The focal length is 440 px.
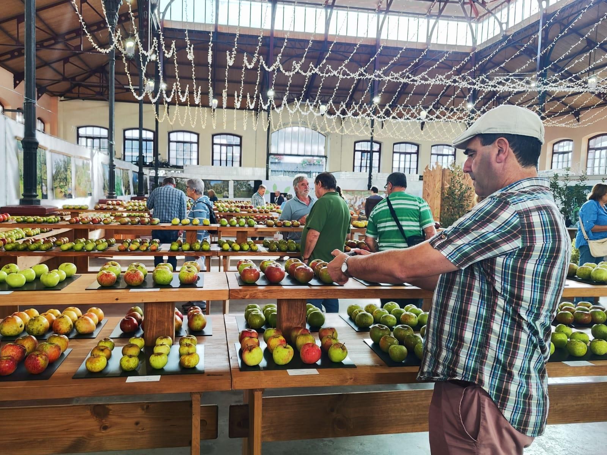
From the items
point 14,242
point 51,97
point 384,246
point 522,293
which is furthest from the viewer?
point 51,97

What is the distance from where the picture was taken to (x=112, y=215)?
8.16 metres

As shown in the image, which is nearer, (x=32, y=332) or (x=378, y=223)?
(x=32, y=332)

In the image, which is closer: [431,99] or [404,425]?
[404,425]

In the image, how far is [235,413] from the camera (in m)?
2.24

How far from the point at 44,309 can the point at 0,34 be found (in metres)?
11.4

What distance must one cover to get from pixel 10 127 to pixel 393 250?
7.67 meters

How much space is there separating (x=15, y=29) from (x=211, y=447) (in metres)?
14.9

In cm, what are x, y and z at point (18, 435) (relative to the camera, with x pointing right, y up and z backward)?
(-131, -96, -204)

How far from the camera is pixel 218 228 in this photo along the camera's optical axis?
6.63m

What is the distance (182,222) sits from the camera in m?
6.36

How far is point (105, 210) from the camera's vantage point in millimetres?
9586

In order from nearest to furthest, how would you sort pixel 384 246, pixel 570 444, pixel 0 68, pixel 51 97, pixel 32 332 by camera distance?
pixel 32 332
pixel 570 444
pixel 384 246
pixel 0 68
pixel 51 97

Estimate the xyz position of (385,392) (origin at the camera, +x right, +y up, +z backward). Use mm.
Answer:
(439, -885, -2377)

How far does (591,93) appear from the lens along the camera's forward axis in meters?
18.7

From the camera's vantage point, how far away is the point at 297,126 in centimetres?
2353

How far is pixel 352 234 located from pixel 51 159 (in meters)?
6.13

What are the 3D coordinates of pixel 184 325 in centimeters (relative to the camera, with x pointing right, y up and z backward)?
(-74, -61, -274)

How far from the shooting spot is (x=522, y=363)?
1429mm

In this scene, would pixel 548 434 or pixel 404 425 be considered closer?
pixel 404 425

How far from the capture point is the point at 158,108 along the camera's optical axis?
20641 millimetres

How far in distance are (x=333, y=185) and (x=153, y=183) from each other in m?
16.2

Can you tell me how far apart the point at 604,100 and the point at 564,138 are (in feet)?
8.97
